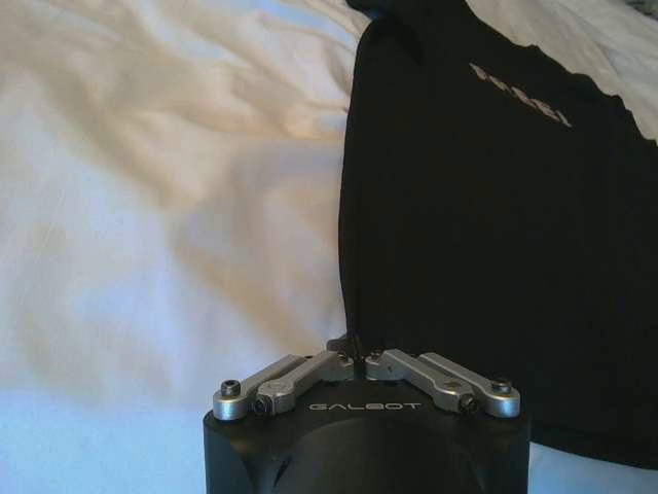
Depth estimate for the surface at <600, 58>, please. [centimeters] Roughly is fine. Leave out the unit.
100

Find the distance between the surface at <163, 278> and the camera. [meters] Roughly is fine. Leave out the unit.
0.20

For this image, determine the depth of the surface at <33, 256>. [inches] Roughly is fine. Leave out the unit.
7

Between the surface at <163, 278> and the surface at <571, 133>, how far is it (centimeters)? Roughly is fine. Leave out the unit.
57

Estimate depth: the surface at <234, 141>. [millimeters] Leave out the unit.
265

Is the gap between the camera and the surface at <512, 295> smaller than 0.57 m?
Yes

